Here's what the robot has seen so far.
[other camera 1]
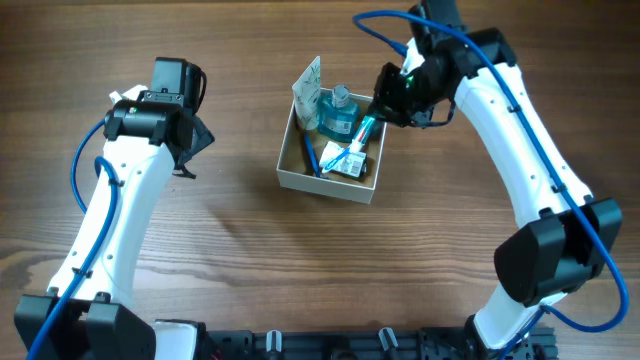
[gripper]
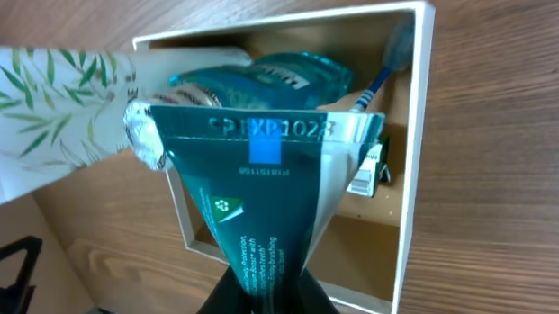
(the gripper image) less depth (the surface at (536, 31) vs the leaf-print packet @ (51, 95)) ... The leaf-print packet @ (51, 95)
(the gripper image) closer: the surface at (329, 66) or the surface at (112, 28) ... The surface at (329, 66)
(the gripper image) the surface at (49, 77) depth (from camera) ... 0.12 m
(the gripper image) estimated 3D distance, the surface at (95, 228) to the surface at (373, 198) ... 0.59 m
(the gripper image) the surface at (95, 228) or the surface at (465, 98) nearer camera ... The surface at (465, 98)
